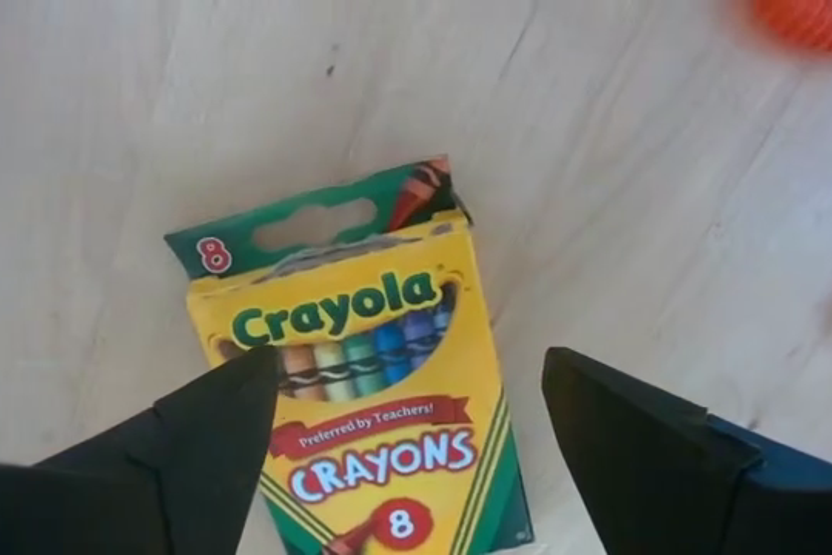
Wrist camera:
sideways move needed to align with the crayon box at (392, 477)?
Left: 0.3cm.

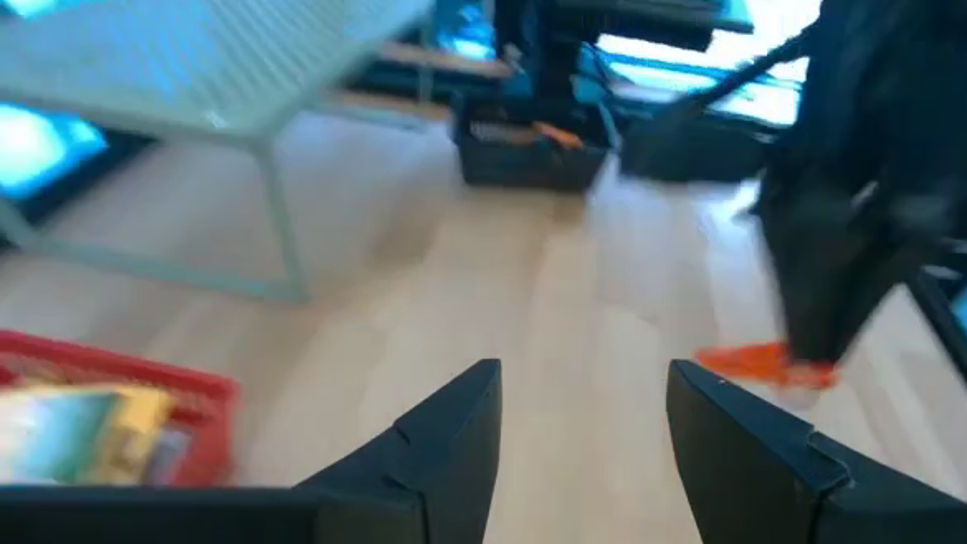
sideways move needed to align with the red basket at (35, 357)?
Left: 26.0cm.

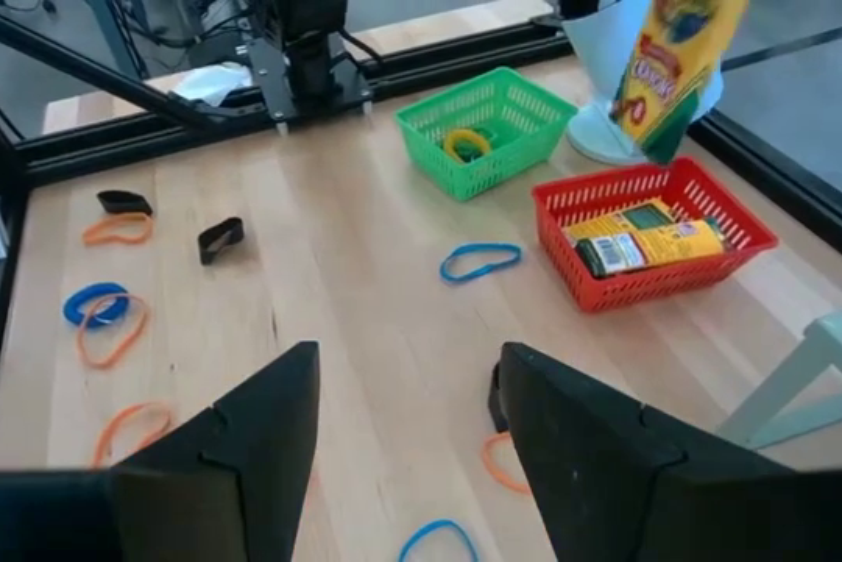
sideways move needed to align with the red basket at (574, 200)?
Right: 17.1cm.

